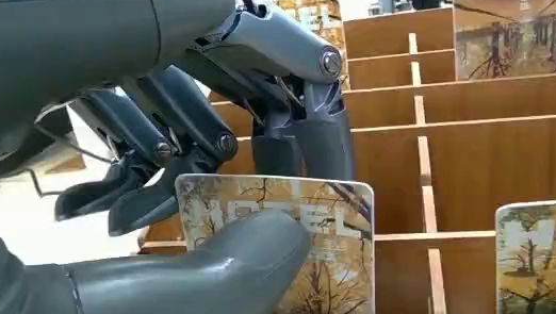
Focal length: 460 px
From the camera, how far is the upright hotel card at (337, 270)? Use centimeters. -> I'd estimate 12.4 centimeters.
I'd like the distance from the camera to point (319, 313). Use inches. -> It's 5.2 inches away.
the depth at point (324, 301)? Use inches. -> Approximately 5.1 inches.
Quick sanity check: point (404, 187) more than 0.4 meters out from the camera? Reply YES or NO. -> NO
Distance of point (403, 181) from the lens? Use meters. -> Somewhere near 0.178 meters.
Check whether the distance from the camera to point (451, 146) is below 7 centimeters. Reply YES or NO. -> NO
